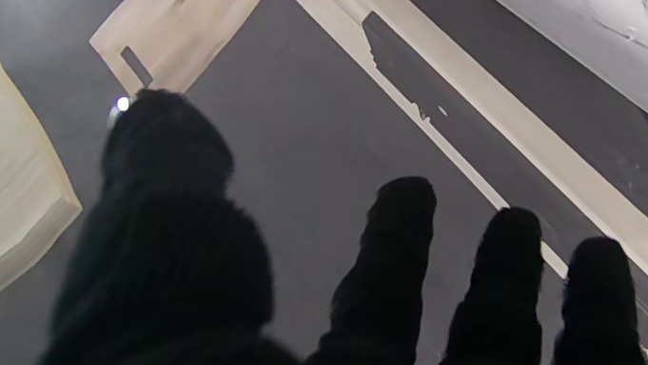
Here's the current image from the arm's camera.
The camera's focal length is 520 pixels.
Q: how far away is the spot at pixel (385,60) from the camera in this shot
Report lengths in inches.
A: Close to 21.3 inches.
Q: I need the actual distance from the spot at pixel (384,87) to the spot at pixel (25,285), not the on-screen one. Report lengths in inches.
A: My estimate is 19.5 inches.
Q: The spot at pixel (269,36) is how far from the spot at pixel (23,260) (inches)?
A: roughly 15.9 inches
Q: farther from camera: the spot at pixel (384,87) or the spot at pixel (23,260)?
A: The spot at pixel (23,260), by depth.
